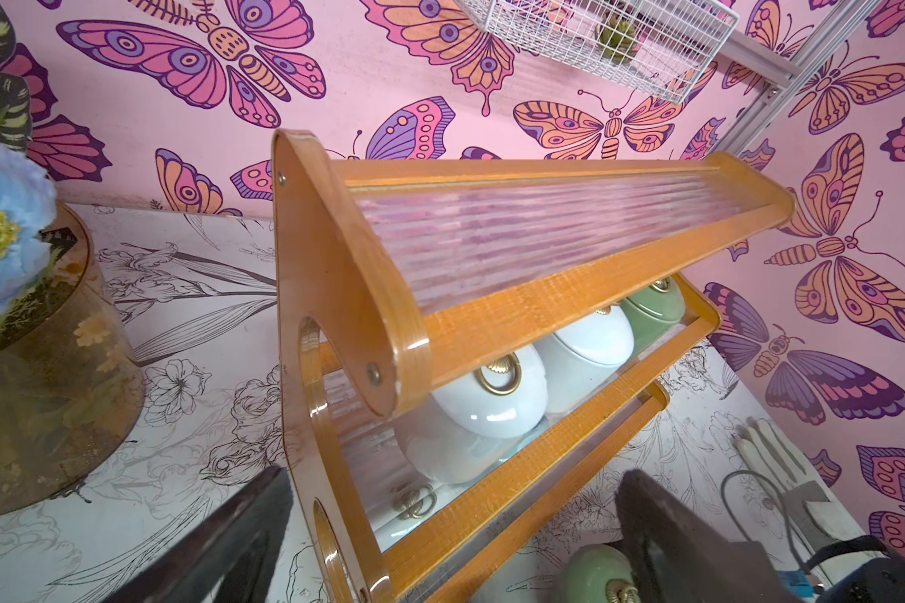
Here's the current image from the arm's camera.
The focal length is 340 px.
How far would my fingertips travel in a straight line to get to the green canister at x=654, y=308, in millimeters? 245 mm.
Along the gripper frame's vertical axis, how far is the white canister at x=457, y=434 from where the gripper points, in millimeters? Down 44 mm.
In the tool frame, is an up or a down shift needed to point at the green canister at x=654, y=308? Down.
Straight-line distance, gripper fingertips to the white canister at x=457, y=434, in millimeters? 72 mm.
